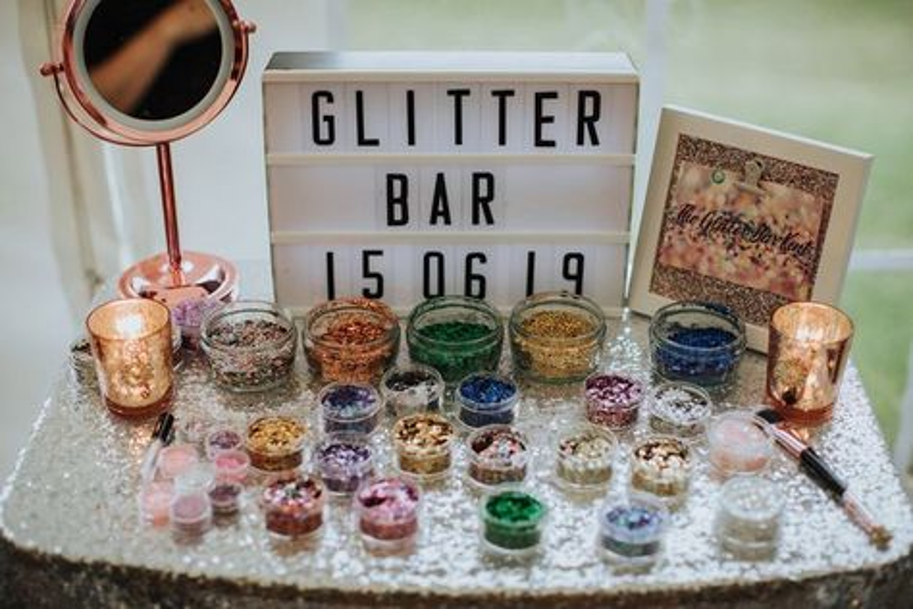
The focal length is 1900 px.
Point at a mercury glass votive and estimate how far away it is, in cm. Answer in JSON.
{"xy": [808, 361], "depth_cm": 137.9}
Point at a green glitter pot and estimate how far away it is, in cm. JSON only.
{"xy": [455, 336], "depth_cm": 144.4}
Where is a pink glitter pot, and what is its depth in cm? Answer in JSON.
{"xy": [388, 513], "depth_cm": 127.2}
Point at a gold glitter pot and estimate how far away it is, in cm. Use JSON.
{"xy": [555, 338], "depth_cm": 142.4}
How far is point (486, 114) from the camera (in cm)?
144.0
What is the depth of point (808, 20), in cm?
171.9
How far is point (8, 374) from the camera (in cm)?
173.4
